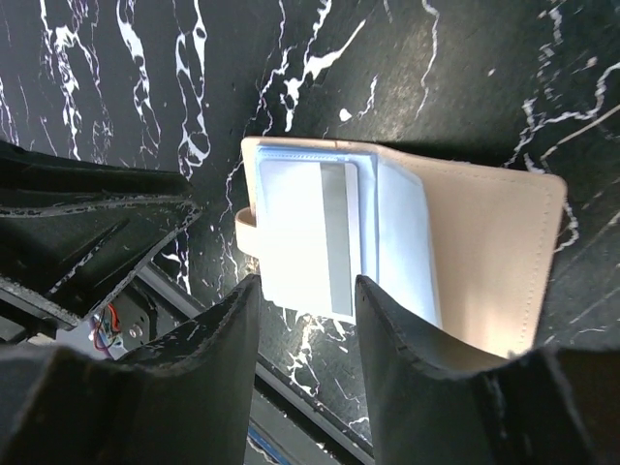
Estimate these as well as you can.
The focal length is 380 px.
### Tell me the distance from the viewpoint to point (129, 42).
23.8 cm

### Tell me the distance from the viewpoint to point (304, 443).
30.7 cm

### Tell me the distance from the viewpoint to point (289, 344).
26.9 cm

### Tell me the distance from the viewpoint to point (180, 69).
22.3 cm

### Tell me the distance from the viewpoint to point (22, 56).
31.8 cm

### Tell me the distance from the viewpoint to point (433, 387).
5.4 cm

